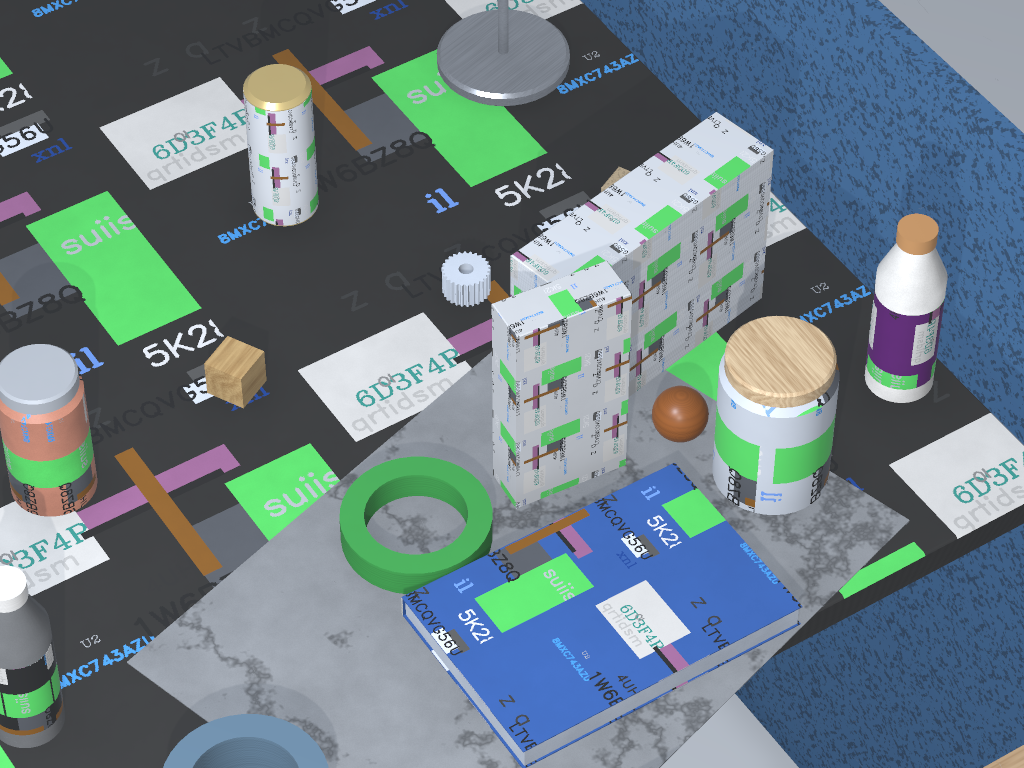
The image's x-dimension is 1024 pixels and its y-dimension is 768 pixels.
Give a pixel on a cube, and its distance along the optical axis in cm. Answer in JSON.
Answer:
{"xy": [235, 372], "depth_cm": 248.9}

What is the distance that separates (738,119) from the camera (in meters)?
2.90

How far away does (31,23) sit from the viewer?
9.203 ft

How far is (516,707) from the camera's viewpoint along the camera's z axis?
229.1 centimetres

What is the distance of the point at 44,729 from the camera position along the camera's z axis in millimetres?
2287

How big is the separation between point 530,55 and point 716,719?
3.042 feet

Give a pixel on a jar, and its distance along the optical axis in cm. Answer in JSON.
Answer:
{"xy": [775, 415], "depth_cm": 234.8}

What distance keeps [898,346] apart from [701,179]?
19.5 centimetres

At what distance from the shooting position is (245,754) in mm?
2256

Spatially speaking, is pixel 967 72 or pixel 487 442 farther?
pixel 967 72

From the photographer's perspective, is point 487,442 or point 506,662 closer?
point 506,662

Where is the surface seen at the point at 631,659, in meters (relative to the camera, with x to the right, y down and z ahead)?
(0.084, 0.194, 2.319)

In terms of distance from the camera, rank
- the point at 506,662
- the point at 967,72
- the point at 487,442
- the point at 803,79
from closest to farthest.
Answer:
the point at 506,662
the point at 487,442
the point at 803,79
the point at 967,72

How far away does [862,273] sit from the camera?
2822mm

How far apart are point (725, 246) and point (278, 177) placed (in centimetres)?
36.5

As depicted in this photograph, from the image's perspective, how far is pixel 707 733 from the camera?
340.3 cm

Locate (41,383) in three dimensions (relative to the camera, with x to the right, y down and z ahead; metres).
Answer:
(-0.336, 0.000, 2.352)

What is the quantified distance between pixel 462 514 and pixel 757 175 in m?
0.34

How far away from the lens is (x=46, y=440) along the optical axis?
2.37 m
